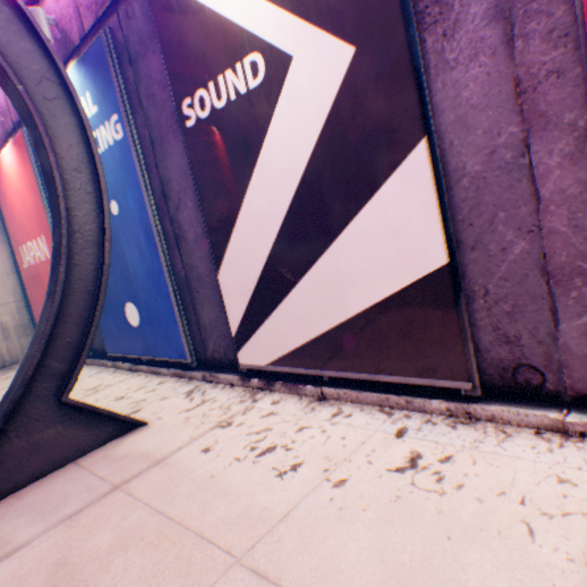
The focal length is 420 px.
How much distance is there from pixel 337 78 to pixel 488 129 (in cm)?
117

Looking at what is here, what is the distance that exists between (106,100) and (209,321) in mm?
3196

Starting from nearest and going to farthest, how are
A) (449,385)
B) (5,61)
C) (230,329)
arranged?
(449,385)
(5,61)
(230,329)

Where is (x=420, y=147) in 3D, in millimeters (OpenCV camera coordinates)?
(867, -1019, 2973)

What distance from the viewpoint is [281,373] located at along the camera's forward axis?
4744mm

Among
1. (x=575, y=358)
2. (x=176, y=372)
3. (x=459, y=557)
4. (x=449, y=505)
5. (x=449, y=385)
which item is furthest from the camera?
(x=176, y=372)

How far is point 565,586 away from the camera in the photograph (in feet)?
6.09

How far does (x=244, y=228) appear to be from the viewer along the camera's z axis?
430cm

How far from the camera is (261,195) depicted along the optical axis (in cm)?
403

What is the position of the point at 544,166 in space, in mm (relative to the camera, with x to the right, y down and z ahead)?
(1523, -779, 2678)

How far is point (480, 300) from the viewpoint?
124 inches

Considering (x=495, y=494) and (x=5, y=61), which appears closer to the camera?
(x=495, y=494)

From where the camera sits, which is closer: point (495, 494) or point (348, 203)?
point (495, 494)

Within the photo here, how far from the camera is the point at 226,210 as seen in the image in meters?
4.41

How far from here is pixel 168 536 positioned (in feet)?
8.68

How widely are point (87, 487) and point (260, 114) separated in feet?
11.7

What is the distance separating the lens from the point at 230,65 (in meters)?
3.86

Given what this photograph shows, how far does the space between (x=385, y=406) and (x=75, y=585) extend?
8.40 feet

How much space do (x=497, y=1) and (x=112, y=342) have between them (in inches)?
269

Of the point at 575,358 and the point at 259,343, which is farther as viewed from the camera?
the point at 259,343

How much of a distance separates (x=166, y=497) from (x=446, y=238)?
2.76 meters

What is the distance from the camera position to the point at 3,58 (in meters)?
3.66

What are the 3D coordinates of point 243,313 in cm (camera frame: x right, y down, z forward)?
(-57, 21, 467)
